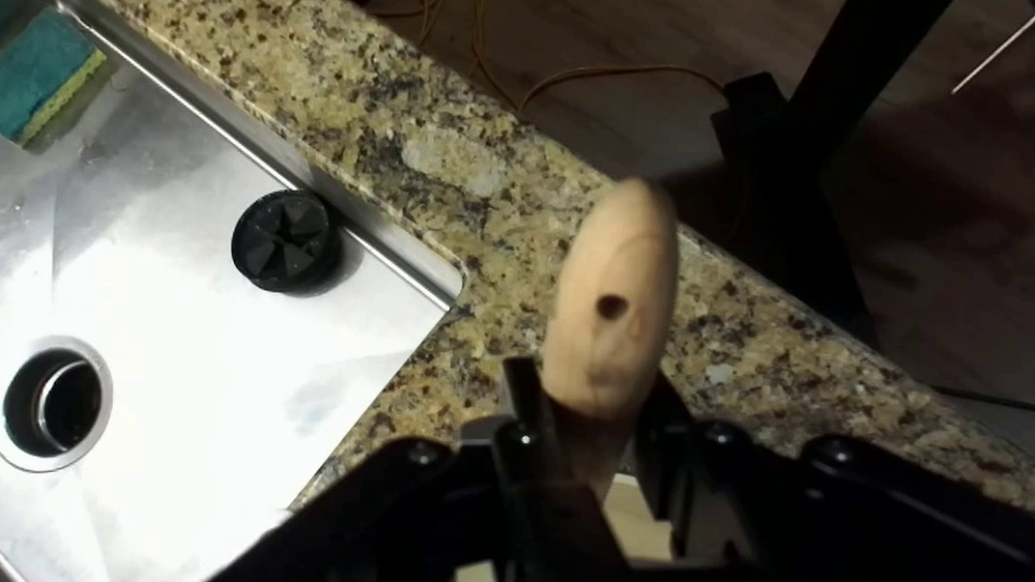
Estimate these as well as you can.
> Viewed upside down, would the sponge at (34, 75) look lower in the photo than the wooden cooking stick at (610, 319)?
yes
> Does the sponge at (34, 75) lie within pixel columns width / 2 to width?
no
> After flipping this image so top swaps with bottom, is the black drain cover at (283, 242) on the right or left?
left
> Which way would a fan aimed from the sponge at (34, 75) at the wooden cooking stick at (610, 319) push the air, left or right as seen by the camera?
right
